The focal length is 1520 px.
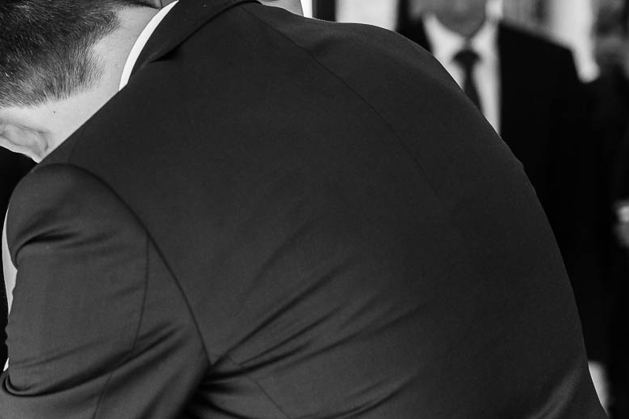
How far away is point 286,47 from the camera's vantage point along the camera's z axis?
56.7 inches

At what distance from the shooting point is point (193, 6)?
4.81ft

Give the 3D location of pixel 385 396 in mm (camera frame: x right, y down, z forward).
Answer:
(63, 166, 1358)

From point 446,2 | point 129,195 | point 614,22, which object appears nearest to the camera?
point 129,195

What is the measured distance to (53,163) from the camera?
1369 mm

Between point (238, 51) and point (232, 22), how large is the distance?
0.04m

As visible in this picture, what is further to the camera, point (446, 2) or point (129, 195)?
point (446, 2)

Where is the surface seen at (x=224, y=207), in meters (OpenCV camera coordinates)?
(-0.08, 0.00, 1.34)

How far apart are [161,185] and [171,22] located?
193 millimetres

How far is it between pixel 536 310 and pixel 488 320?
77 mm

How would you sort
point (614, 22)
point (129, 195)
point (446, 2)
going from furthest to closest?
point (614, 22) → point (446, 2) → point (129, 195)

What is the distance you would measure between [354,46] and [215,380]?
1.14ft

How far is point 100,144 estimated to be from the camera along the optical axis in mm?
1360

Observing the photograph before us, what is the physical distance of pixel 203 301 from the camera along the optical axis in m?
1.34

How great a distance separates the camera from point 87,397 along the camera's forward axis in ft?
4.45

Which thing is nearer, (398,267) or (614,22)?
(398,267)

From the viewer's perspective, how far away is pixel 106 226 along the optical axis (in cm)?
133

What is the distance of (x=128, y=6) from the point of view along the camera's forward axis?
60.8 inches

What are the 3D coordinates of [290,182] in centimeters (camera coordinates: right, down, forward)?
(-2, -2, 135)

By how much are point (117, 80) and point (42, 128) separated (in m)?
0.10

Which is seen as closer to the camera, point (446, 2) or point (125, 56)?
point (125, 56)

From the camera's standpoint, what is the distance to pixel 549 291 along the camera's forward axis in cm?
150

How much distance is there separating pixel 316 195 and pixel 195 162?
112 millimetres
